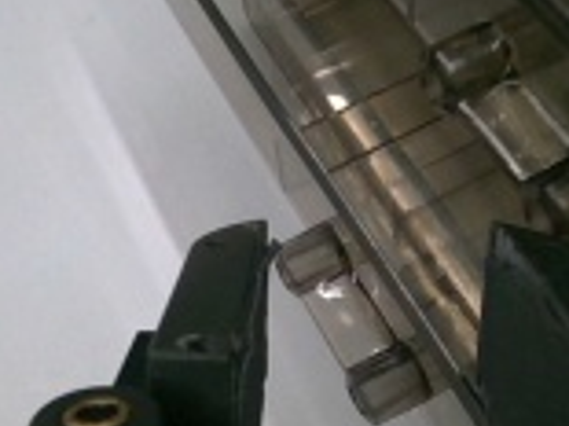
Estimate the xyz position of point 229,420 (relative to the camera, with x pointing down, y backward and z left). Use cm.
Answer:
(1.8, -7.1, 0.5)

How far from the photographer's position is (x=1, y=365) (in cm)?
19.0

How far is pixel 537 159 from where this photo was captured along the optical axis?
0.090m

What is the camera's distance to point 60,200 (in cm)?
21.2

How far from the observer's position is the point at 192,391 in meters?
0.071

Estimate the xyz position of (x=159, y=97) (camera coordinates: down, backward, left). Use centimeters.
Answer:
(-3.2, -22.6, 3.5)

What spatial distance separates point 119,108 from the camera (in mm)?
226

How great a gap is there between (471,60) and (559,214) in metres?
0.022

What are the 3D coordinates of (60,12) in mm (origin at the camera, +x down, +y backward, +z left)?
(-62, -248, 69)

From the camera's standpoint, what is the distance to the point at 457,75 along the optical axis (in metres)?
0.094

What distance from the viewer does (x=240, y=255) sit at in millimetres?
92

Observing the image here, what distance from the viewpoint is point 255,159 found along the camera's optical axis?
0.696 feet

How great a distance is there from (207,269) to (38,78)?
166 millimetres

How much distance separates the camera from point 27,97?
23.2 cm
